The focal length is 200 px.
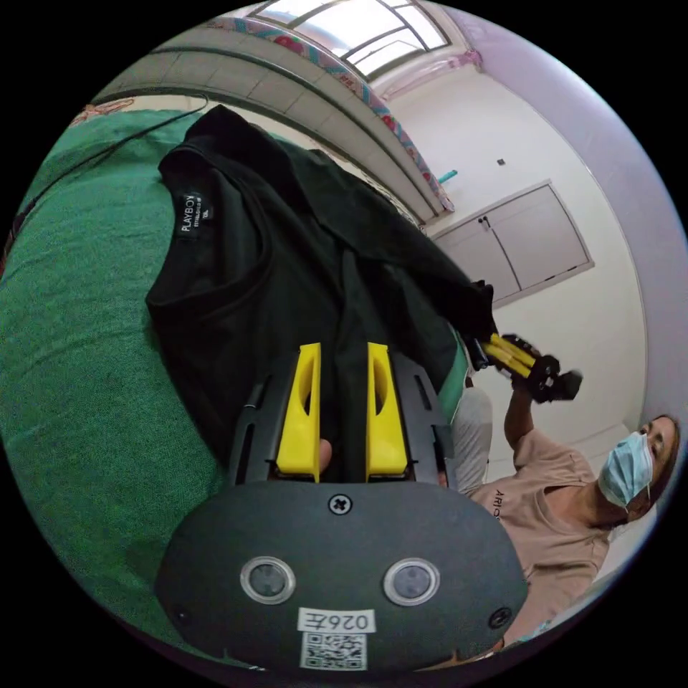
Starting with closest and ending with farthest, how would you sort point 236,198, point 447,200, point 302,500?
point 302,500, point 236,198, point 447,200

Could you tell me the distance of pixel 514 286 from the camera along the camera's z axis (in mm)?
1941

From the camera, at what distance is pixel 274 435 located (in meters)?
0.07

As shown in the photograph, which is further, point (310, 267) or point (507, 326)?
point (507, 326)

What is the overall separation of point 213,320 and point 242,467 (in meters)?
0.11

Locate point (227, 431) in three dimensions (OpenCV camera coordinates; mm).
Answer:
(-82, 55, 117)

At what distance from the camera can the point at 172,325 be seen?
108 millimetres

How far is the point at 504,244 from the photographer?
185.8 cm

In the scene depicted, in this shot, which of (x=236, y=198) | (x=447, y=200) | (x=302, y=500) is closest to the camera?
(x=302, y=500)

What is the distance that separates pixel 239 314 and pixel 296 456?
0.13m

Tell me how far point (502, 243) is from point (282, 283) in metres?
2.93

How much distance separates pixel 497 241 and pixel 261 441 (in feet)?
9.89

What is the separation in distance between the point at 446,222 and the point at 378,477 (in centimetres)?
305.3

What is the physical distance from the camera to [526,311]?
191.7 cm

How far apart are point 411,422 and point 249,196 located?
0.886 feet

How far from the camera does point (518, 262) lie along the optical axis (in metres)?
1.82

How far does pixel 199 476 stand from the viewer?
0.10 metres

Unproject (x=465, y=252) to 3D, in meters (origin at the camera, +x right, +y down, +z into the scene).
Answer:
(1.548, -1.282, 2.180)

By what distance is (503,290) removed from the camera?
2.04 meters

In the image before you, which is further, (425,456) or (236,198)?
(236,198)

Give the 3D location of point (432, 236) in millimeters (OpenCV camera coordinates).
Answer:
(1162, -1556, 2334)

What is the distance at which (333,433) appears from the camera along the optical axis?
18.0 cm

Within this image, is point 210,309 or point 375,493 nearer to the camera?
point 375,493
